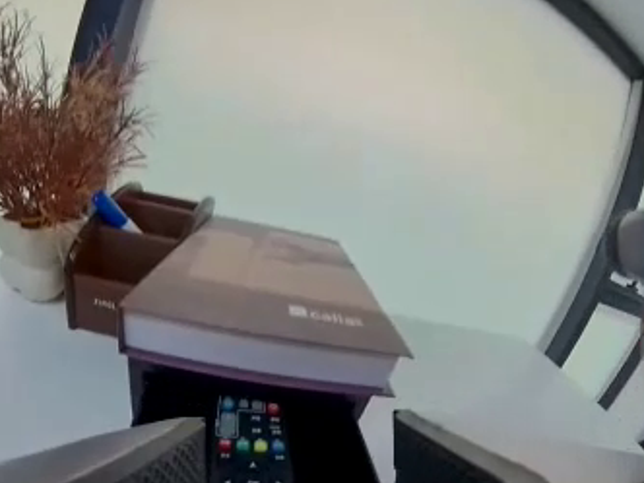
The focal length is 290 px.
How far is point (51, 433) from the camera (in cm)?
14.9
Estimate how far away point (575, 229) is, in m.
0.826
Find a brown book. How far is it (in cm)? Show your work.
Pixel: (262, 303)
Edges: (141, 280), (397, 328)
Apparent size = √((397 - 141)² + (328 - 280)²) = 260 px
Physical size ≈ 17.6 cm
Depth = focal length × physical size / apparent size = 290 × 17.6 / 260 = 19.6 cm
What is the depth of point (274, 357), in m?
0.163
